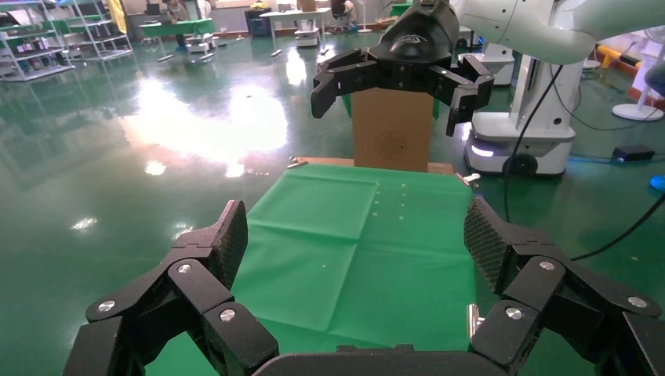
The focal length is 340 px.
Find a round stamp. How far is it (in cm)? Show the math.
Position in the image: (390, 145)
Opposite edges: (375, 144), (406, 144)
Span in the image = 406 - 375 = 31 px
True span ≈ 13.2 cm
Distance from the camera = focal length · true span / span in the image = 340 · 13.2 / 31 = 144.8 cm
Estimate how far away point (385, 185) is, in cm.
95.6
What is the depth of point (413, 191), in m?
0.93
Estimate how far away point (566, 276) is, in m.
0.10
